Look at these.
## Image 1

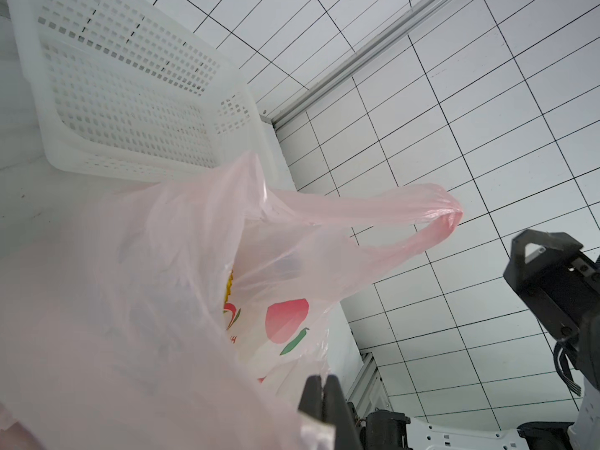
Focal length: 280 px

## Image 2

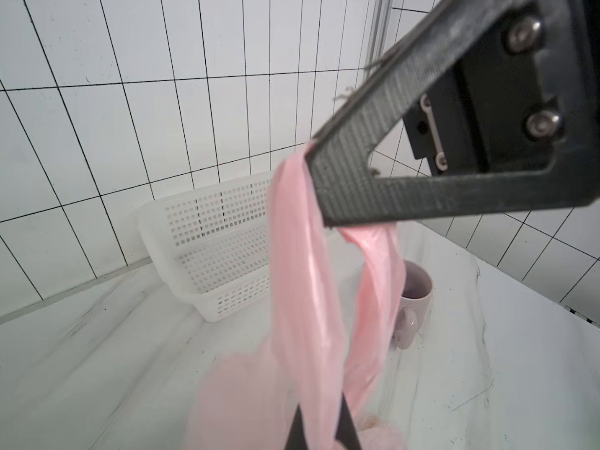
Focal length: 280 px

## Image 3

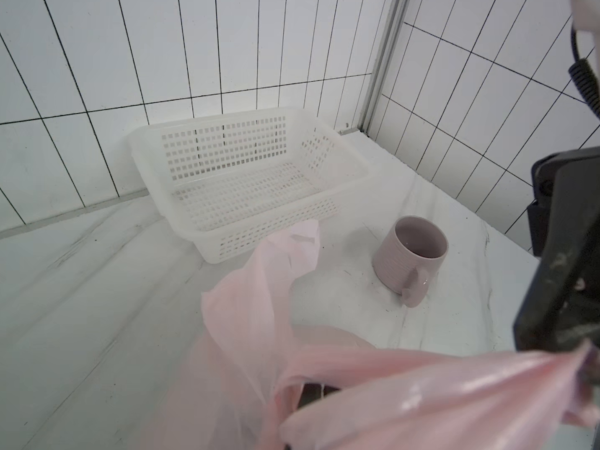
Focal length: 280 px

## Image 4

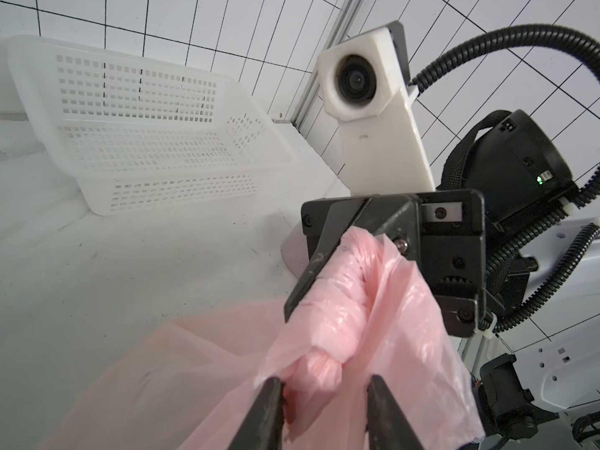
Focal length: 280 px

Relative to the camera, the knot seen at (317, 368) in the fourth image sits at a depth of 82 millimeters.
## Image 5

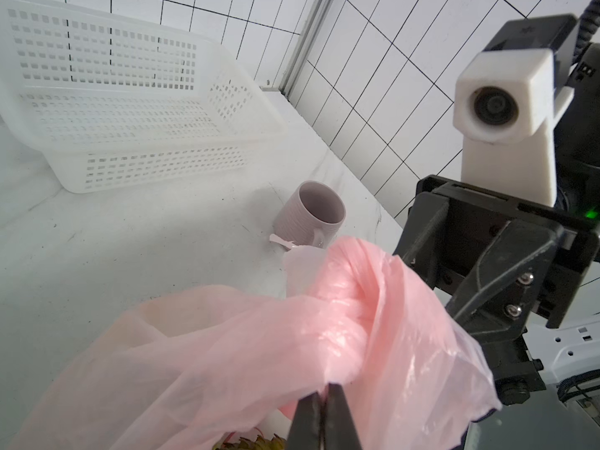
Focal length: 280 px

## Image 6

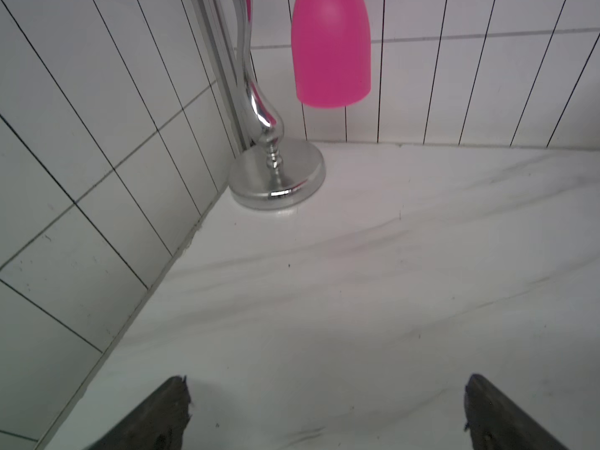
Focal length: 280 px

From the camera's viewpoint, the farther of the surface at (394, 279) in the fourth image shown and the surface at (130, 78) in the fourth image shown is the surface at (130, 78) in the fourth image shown.
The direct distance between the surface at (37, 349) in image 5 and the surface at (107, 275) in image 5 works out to 84 millimeters.
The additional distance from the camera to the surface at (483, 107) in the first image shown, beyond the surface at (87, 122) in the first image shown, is 229 millimeters.
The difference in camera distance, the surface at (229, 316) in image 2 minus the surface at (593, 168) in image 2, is 413 millimeters.
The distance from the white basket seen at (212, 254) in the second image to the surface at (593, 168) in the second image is 578 millimeters.
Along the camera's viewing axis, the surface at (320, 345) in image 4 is 84 millimeters out.
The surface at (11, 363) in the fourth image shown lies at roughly 271 millimeters from the camera.
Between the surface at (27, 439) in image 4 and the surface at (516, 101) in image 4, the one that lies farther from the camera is the surface at (516, 101) in image 4.
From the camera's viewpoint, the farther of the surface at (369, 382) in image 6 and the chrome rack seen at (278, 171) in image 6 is the chrome rack seen at (278, 171) in image 6.
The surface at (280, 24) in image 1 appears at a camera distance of 581 millimeters.
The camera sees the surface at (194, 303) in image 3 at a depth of 397 millimeters.
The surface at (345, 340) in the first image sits 736 millimeters from the camera.
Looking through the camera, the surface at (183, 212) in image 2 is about 577 millimeters away.
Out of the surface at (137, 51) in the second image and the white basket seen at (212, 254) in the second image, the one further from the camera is the white basket seen at (212, 254) in the second image.
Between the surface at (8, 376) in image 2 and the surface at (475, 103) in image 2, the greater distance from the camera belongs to the surface at (8, 376) in image 2.
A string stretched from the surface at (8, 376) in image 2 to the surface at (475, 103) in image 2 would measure 578 millimeters.
